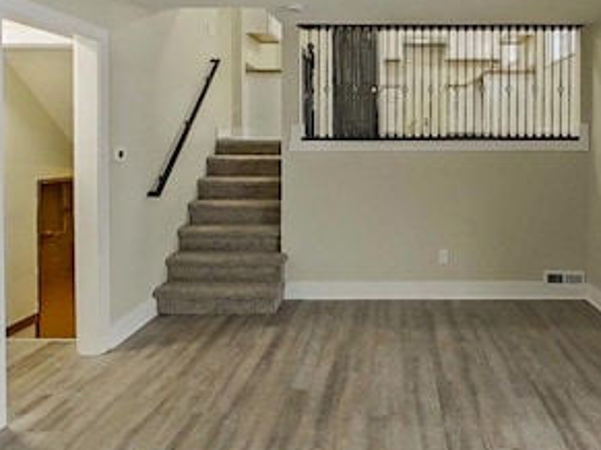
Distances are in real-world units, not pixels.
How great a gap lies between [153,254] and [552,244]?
334 centimetres

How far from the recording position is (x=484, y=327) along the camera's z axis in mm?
4505

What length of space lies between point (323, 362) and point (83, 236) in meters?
1.74

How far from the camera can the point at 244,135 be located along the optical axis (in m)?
8.12

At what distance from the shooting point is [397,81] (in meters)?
6.50

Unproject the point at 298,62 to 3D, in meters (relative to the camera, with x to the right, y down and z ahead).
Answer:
(0.00, -1.43, 5.25)

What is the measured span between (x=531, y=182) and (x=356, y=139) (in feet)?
5.25

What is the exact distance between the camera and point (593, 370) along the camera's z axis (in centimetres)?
355

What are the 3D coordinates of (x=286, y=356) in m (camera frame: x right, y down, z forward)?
(-0.06, 0.83, 4.13)

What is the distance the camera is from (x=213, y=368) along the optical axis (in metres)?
3.97

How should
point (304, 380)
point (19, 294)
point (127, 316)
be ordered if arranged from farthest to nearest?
point (19, 294) > point (127, 316) > point (304, 380)

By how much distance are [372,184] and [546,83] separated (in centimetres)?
200

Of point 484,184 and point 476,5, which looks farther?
point 484,184

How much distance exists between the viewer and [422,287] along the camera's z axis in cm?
535

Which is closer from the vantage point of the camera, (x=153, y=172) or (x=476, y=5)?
(x=476, y=5)

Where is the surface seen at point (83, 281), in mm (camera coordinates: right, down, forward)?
(-1365, 337, 4280)

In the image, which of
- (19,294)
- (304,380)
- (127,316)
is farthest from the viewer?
(19,294)

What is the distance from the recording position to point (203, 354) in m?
4.23

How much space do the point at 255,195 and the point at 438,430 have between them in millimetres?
3389

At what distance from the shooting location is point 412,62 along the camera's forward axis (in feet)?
24.3

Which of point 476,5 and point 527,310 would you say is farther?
point 527,310

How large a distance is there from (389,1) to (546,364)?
261 cm

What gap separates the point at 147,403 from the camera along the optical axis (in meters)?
3.52
